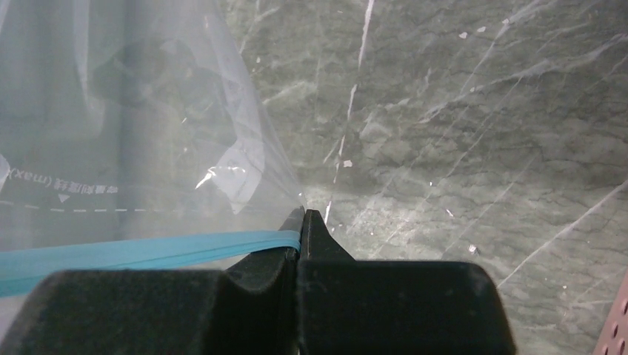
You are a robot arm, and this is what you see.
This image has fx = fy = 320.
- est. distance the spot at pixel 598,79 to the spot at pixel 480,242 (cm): 11.8
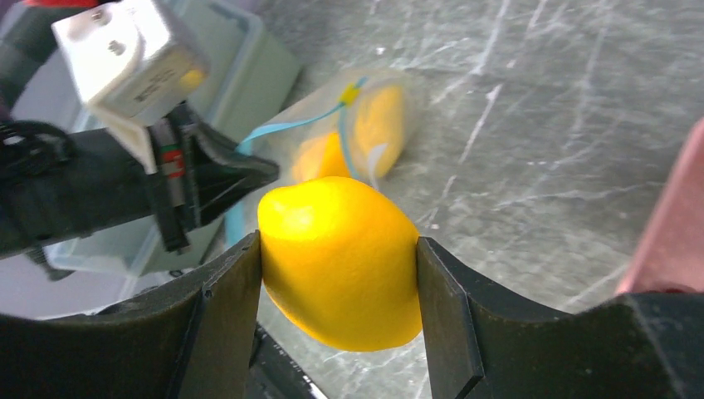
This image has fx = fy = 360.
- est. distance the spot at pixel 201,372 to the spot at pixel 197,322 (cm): 1.3
